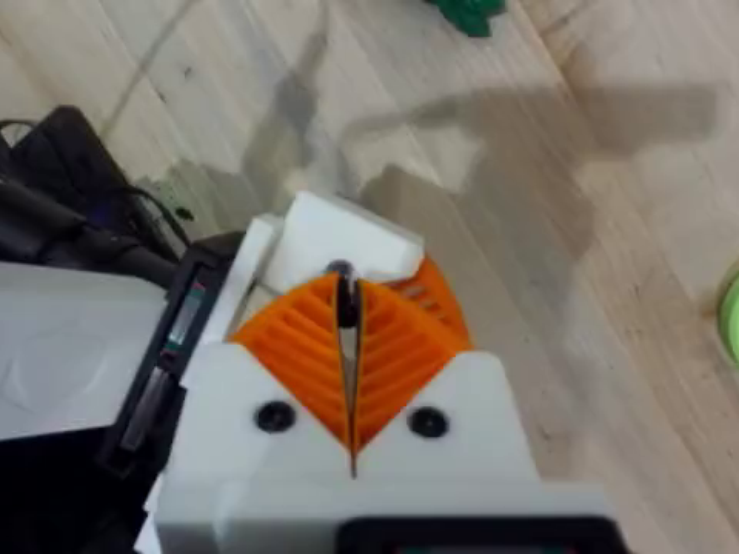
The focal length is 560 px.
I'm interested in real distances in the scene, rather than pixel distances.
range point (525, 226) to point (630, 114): 3.4 in
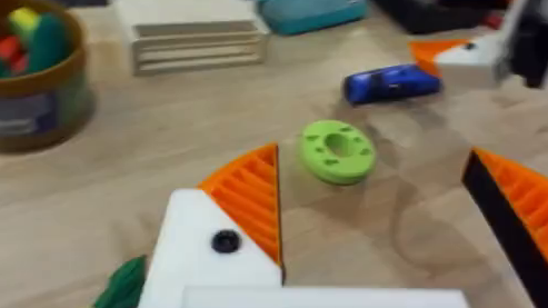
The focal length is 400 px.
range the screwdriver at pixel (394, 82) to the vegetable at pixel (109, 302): 17.4 in
